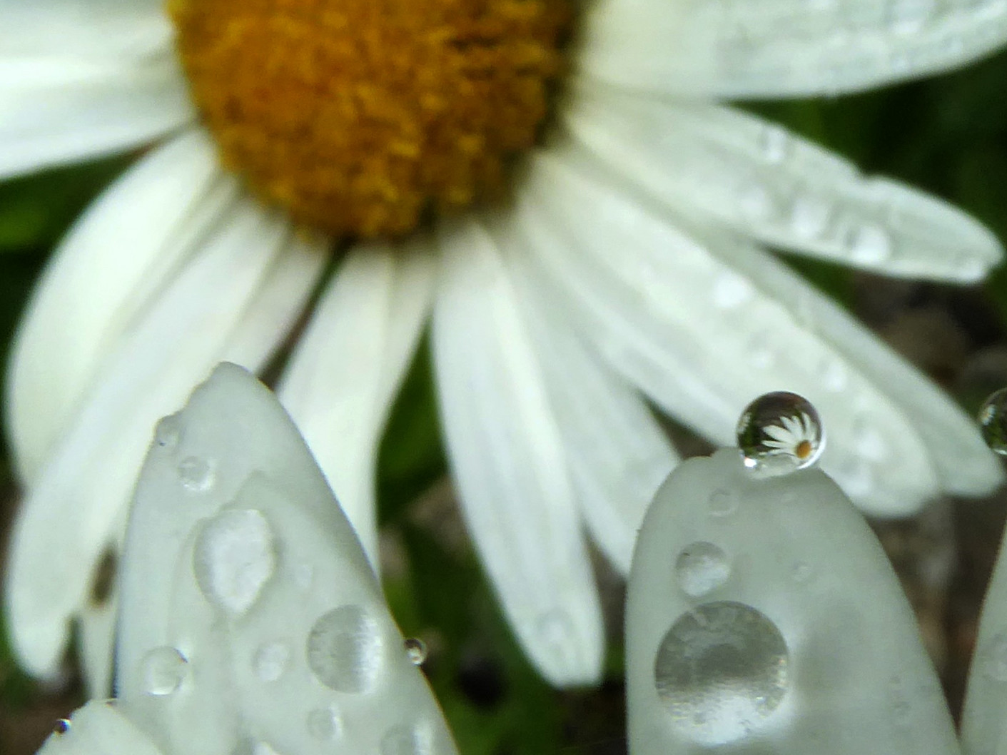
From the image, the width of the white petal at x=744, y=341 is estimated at 0.8 cm.
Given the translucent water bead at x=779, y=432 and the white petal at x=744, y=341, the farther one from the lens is the white petal.
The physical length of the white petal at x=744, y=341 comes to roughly 2.3 cm.
